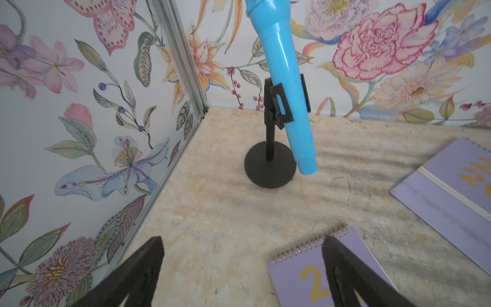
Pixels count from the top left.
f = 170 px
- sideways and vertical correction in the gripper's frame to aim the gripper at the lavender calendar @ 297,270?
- 77 mm to the right, 166 mm down
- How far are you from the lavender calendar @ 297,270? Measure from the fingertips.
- about 202 mm
